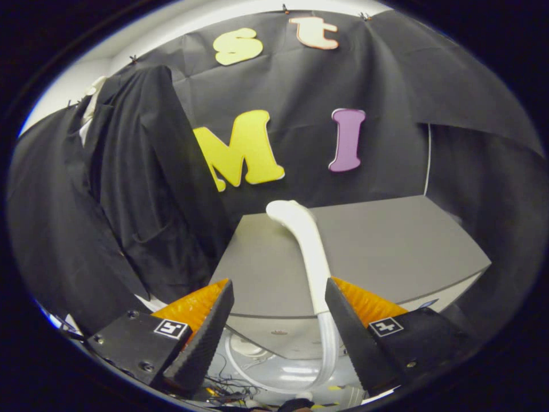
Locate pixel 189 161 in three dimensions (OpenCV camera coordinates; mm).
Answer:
(-151, -91, 292)

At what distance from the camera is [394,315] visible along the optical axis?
0.222 ft

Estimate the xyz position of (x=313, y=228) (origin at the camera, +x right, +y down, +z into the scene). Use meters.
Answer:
(0.065, 0.042, 0.303)

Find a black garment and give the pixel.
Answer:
(138,189)

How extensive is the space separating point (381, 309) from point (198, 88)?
86.4 cm

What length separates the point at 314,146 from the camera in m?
0.692

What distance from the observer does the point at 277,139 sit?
26.56 inches

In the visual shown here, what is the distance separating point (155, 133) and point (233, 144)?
462 mm

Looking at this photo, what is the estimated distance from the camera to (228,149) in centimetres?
67.4

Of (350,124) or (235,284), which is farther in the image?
(350,124)

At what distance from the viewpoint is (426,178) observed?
24.19 inches

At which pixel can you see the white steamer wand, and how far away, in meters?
[310, 252], 0.265 meters

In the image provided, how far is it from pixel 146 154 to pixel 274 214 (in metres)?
0.268

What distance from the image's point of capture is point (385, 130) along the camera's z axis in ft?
1.951

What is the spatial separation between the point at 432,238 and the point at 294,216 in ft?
0.884

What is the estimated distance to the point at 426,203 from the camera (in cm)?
34.0

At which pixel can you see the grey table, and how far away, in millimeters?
(396, 246), 261 millimeters

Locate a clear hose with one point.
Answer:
(330, 349)

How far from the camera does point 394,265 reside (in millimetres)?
226

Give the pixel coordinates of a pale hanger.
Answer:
(94, 92)

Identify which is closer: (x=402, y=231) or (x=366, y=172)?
(x=402, y=231)

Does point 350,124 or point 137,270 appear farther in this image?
point 350,124
